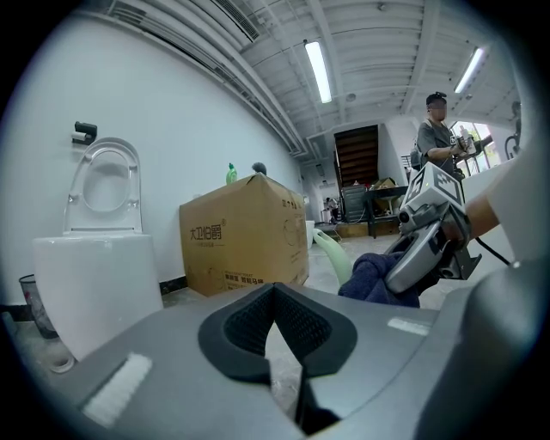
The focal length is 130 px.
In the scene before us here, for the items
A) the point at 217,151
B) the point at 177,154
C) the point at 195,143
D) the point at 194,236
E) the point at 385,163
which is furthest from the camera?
the point at 385,163

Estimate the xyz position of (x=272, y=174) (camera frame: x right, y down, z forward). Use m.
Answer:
(-0.055, -0.873, 2.436)

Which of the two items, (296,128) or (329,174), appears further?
(329,174)

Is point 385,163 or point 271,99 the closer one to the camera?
point 271,99

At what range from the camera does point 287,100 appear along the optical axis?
2.087m

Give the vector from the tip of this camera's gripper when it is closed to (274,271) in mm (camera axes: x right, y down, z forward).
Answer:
(-13, 163, 406)

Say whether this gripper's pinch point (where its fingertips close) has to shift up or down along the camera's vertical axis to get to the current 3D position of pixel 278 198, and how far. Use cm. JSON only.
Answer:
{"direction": "up", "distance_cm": 14.6}

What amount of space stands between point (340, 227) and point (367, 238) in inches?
25.94

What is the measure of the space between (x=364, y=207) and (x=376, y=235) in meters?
0.655

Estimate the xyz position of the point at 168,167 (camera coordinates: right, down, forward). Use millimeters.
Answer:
(-844, -411, 816)

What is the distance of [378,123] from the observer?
2.307m

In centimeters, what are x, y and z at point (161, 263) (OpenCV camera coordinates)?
(-80.5, 31.3, 71.2)

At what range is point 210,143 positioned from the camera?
120.1 centimetres

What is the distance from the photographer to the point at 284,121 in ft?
7.781

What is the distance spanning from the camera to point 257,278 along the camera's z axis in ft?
1.719

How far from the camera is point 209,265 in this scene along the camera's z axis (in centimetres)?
67.4

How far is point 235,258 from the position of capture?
1.880 ft

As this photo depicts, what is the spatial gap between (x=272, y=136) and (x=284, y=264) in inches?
117.53

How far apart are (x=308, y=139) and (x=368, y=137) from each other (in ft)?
5.878

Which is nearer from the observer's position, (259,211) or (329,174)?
(259,211)

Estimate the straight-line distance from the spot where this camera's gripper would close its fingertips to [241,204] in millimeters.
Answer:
488

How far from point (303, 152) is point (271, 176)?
1924 mm

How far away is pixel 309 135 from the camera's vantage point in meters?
3.193

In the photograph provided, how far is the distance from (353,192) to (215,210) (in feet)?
9.827

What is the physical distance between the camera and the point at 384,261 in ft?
0.376

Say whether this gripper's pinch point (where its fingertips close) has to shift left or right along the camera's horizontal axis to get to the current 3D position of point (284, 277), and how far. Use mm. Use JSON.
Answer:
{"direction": "right", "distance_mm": 34}

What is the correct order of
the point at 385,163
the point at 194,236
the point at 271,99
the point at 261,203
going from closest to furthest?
the point at 261,203, the point at 194,236, the point at 271,99, the point at 385,163
